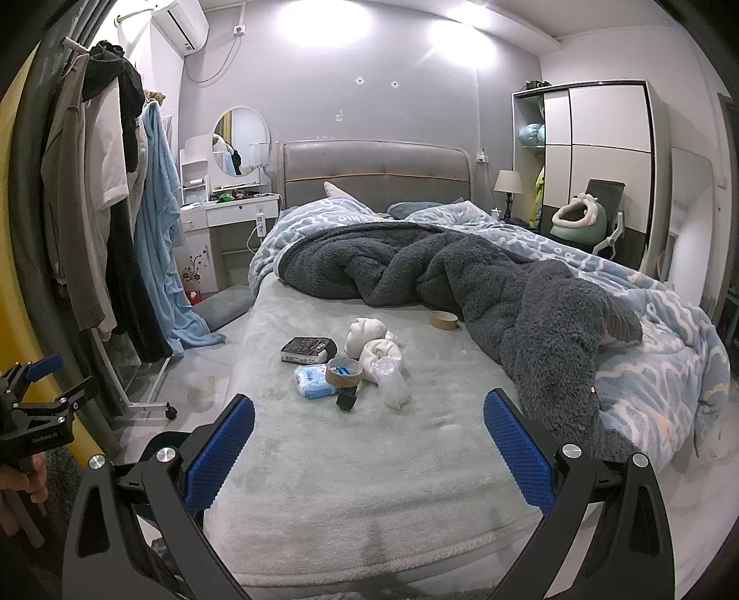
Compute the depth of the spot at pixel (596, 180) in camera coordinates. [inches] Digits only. 55.2
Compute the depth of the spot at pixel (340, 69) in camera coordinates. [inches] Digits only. 62.1
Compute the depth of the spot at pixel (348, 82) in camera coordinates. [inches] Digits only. 64.6
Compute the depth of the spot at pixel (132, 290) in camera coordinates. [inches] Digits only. 23.0
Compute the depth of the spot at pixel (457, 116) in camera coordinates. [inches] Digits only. 75.7
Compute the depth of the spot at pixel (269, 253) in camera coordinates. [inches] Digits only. 38.9
